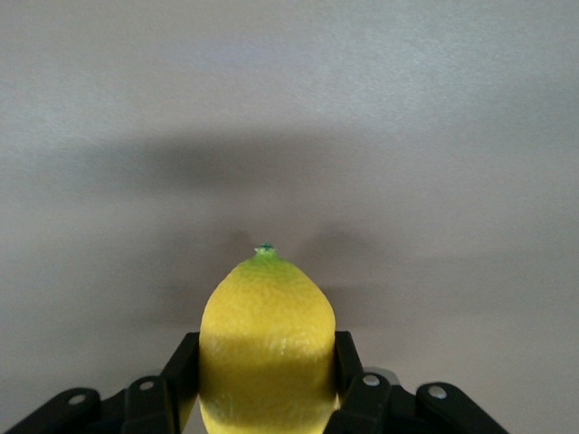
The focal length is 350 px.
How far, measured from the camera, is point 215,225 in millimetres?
187

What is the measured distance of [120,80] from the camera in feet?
0.550

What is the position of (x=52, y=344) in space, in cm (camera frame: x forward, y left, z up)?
(21.4, 14.8, -7.8)

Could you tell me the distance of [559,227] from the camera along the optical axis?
0.178m

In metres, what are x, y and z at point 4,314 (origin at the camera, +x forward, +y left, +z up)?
(0.210, 0.173, -0.058)

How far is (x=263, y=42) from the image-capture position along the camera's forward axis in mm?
160

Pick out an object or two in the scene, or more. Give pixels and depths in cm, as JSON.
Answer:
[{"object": "lemon", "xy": [267, 335], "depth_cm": 12.5}]

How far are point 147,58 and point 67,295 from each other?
14.2cm

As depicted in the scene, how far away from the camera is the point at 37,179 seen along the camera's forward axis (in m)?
0.184

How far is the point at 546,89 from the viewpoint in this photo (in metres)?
0.160

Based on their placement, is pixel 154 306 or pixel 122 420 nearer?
pixel 122 420

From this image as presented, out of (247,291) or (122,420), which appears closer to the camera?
(122,420)

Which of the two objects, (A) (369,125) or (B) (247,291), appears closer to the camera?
(B) (247,291)

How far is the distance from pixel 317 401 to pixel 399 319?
0.089m

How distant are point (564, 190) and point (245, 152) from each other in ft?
0.526

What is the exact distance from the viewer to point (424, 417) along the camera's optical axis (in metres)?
0.101

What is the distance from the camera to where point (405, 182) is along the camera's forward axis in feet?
0.575

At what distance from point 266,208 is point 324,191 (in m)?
0.031
